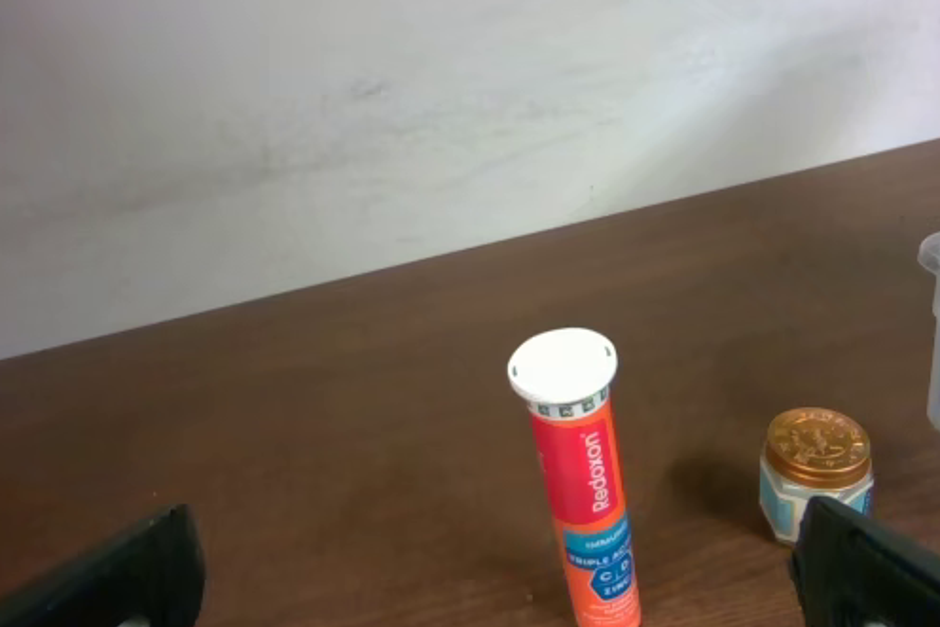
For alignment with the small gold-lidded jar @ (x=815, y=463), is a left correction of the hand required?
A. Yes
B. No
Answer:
B
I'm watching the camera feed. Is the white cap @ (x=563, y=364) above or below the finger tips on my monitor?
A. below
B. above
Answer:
B
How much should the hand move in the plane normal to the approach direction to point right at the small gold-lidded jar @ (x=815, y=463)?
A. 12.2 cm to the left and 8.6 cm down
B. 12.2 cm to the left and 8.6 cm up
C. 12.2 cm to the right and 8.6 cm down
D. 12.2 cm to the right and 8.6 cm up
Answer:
C
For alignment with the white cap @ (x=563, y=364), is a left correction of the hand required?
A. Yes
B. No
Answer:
B
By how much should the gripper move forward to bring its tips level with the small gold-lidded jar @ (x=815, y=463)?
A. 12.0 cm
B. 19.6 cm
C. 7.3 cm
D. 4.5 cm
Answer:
A
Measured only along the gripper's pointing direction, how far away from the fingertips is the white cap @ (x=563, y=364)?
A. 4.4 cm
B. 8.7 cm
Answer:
B
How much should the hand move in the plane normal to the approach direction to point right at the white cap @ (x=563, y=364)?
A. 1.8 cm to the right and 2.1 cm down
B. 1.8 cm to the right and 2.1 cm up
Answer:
A
